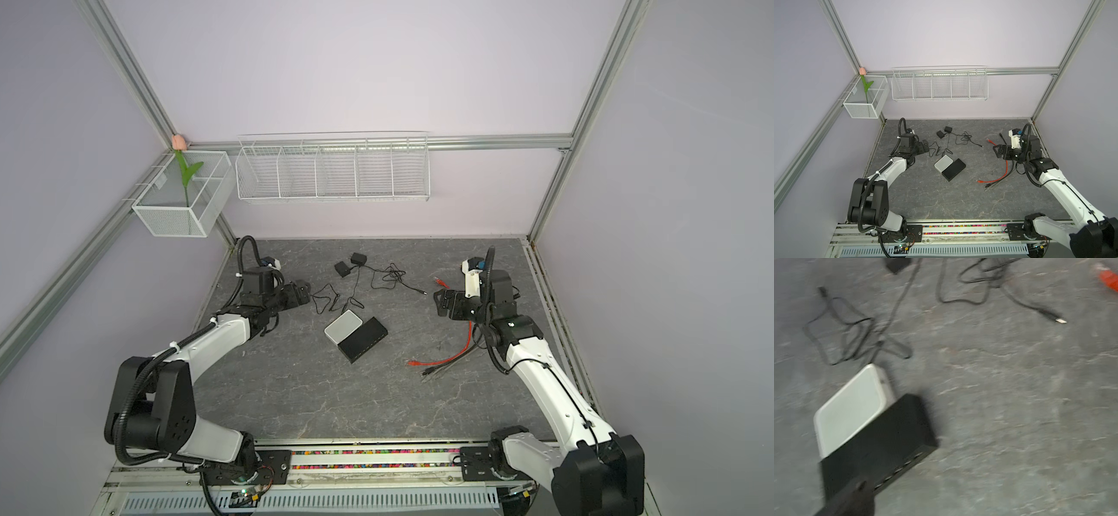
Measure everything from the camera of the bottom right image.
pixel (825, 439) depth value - 43.1 centimetres
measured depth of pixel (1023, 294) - 34.0 centimetres
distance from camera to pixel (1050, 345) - 30.7 centimetres
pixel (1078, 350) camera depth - 28.8 centimetres
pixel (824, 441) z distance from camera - 43.1 centimetres
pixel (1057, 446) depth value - 28.3 centimetres
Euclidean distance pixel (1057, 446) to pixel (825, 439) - 29.7 centimetres
